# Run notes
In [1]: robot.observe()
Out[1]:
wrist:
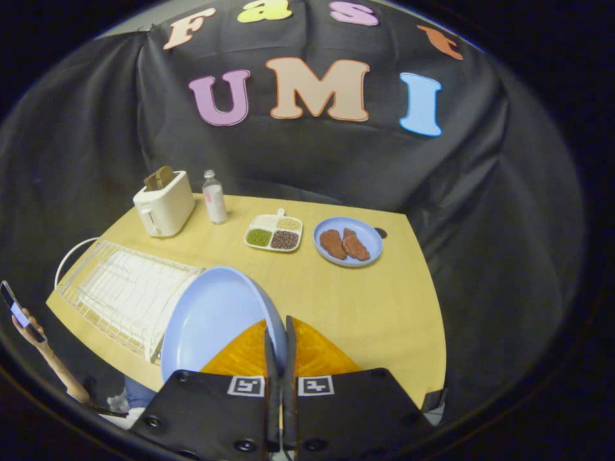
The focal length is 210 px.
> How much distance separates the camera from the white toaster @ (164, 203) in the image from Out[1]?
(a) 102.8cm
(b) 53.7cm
b
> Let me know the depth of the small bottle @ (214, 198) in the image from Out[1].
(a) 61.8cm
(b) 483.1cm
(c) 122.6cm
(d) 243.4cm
a
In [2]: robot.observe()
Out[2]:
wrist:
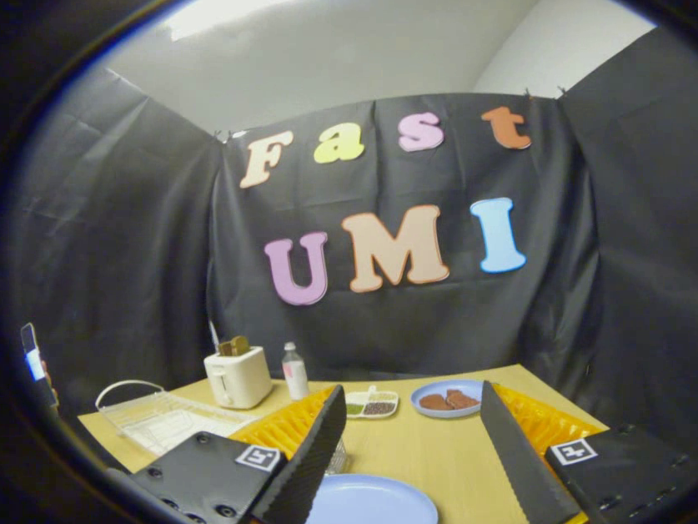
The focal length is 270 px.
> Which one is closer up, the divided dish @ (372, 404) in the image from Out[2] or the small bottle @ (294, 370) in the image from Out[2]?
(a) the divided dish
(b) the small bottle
a
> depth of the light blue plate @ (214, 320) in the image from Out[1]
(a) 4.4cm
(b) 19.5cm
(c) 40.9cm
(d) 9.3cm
b
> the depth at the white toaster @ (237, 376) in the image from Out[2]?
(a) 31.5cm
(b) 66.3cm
b
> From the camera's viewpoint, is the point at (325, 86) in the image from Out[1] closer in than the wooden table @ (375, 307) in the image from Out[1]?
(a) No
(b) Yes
a
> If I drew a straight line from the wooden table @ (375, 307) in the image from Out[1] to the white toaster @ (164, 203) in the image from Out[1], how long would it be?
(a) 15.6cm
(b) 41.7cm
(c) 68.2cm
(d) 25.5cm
c
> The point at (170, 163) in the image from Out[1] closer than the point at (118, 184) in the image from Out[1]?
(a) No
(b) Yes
a
